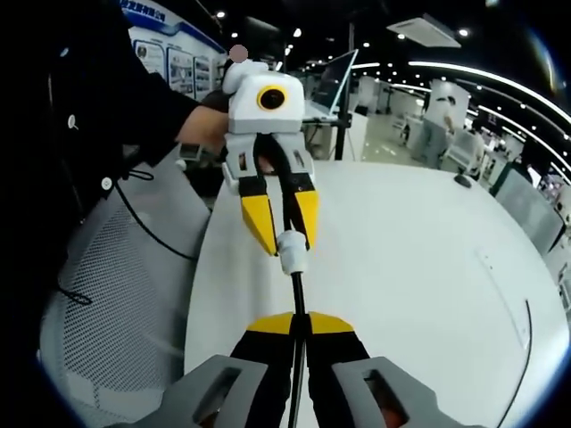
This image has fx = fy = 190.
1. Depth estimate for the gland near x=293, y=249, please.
5in, roughly.
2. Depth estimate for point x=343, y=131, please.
26in, roughly.
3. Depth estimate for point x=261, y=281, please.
10in, roughly.
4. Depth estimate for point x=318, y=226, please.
13in, roughly.
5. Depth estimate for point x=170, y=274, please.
9in, roughly.
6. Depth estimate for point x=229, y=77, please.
6in, roughly.
